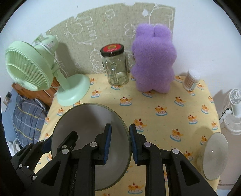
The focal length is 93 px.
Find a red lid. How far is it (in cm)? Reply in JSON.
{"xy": [115, 66], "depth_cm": 25.2}
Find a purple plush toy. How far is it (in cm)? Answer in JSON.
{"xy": [153, 60], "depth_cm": 21.4}
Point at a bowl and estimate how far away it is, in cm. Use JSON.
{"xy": [88, 120], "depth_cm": 14.2}
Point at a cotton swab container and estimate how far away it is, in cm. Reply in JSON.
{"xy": [191, 79], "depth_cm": 24.0}
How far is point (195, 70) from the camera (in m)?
0.241
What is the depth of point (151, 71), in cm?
23.3
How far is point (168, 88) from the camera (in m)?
0.263
